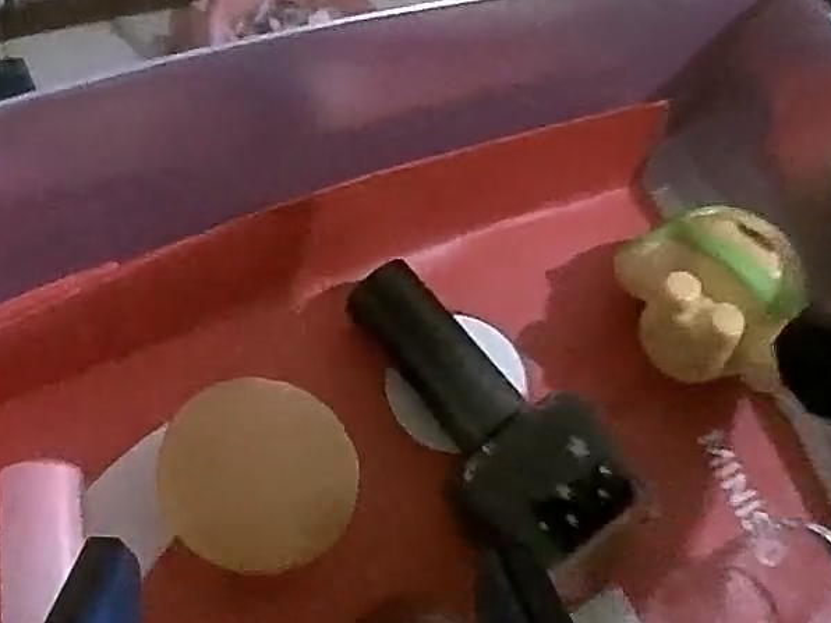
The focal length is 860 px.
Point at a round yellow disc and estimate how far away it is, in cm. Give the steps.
Position in the image: (253, 468)
Edges: (156, 475), (359, 475)
Span in the image = 359 - 156 = 203 px
True span ≈ 3.8 cm
Distance from the camera = focal length × true span / span in the image = 860 × 3.8 / 203 = 16.1 cm
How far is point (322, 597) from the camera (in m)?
0.165
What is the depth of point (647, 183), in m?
0.216
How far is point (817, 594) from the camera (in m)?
0.173
